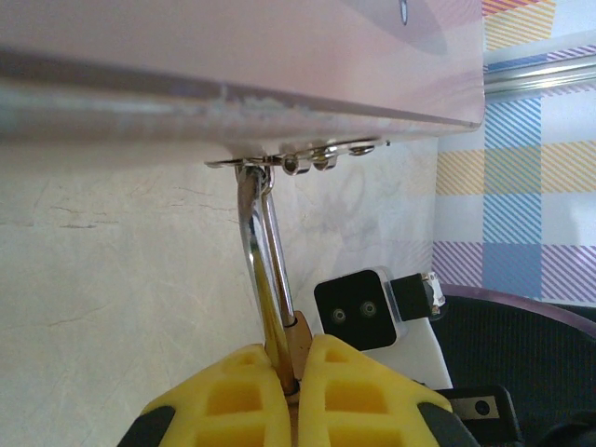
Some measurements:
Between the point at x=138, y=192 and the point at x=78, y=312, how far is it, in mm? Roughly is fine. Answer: 42
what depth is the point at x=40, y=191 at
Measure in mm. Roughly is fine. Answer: 97
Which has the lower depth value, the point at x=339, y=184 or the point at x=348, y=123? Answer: point at x=348, y=123
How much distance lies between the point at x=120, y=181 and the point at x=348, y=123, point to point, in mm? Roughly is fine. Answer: 80
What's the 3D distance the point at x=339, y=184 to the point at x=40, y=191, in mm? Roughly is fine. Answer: 203
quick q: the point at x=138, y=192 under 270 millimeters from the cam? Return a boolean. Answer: true
